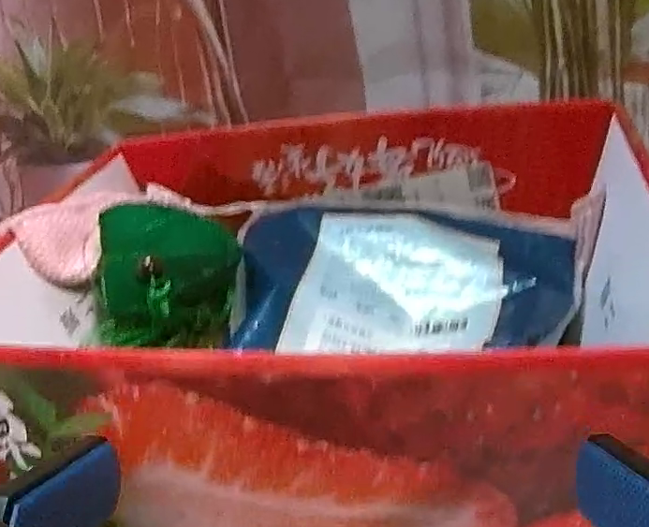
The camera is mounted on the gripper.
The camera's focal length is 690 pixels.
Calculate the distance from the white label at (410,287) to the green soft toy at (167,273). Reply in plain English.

The estimated distance from the green soft toy at (167,273) to the white label at (410,287) is 110 mm.

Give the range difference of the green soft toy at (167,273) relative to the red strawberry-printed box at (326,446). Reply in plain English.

Depth-wise, the green soft toy at (167,273) exceeds the red strawberry-printed box at (326,446) by 108 mm.

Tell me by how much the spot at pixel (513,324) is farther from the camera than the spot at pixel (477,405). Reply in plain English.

The depth of the spot at pixel (513,324) exceeds that of the spot at pixel (477,405) by 107 mm.

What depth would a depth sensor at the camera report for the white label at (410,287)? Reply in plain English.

The camera is separated from the white label at (410,287) by 311 mm.

